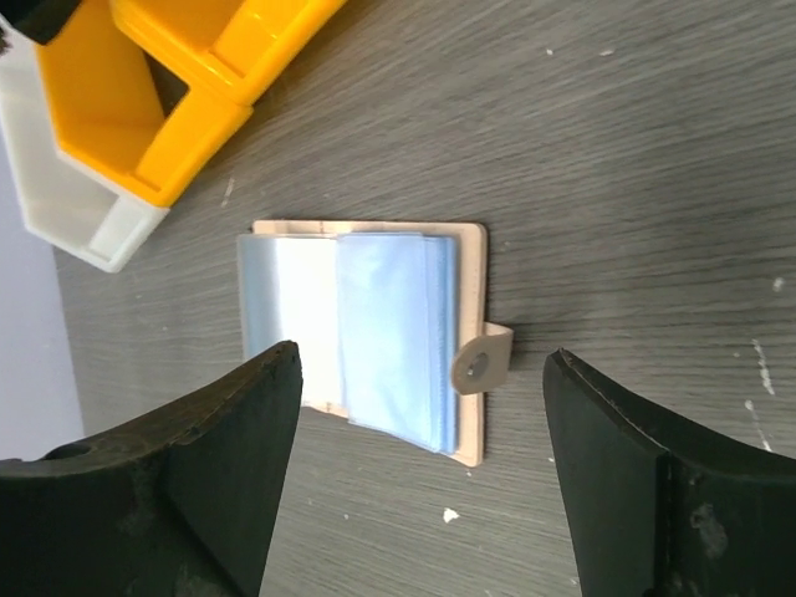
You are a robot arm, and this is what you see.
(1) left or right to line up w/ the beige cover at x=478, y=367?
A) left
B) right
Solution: B
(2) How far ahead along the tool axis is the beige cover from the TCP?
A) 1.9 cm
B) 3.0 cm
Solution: B
